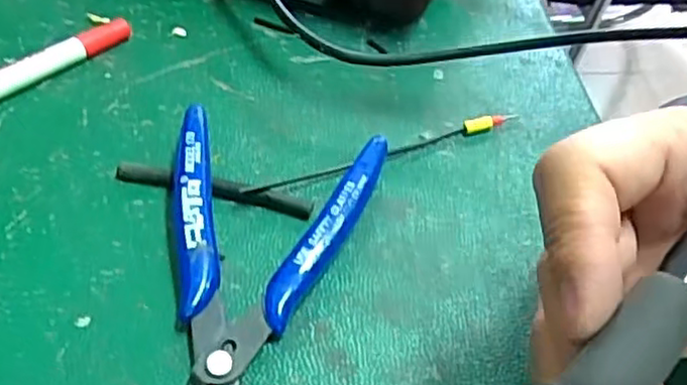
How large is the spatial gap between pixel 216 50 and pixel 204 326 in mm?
156

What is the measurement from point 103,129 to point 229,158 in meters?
0.05

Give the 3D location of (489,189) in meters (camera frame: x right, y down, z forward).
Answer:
(0.058, -0.001, 0.278)

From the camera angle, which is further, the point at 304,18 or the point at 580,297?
the point at 304,18

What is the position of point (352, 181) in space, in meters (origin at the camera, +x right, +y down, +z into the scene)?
(0.003, -0.004, 0.255)

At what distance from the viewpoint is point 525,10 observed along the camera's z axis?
37.5 cm

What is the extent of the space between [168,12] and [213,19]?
0.02 m

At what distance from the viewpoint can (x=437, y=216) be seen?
26.7 centimetres

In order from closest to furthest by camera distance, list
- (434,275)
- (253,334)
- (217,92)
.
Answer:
1. (253,334)
2. (434,275)
3. (217,92)

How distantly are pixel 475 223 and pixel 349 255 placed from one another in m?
0.05

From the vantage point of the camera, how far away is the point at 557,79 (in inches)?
13.07

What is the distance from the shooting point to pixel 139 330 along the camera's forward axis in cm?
22.6

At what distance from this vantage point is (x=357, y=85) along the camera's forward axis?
1.059 ft

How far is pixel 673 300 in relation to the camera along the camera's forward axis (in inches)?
6.05

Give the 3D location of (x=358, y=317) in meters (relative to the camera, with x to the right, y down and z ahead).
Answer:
(0.005, 0.041, 0.234)

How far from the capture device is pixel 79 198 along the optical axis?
0.27 meters

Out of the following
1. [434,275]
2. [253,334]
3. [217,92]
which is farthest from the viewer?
[217,92]

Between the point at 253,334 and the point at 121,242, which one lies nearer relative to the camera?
the point at 253,334

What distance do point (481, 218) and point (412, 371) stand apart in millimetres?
73

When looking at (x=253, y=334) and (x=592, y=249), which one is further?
(x=253, y=334)

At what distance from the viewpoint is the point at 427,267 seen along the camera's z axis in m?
0.25

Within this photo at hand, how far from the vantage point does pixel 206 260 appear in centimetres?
23.2

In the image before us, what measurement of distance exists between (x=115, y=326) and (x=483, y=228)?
0.435 ft
